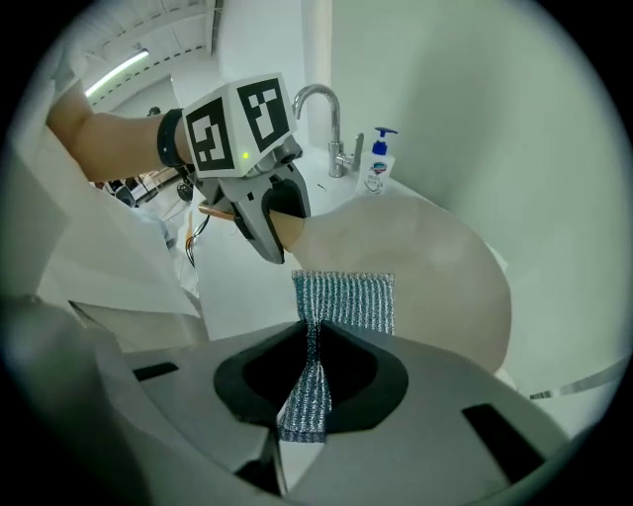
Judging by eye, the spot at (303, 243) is 18.5 centimeters from the camera.
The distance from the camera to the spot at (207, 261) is 25.8 centimeters.
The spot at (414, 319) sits 19.9 centimeters from the camera.
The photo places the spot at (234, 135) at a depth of 7.6 centimeters.
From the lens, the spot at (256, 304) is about 21.9 centimeters away.
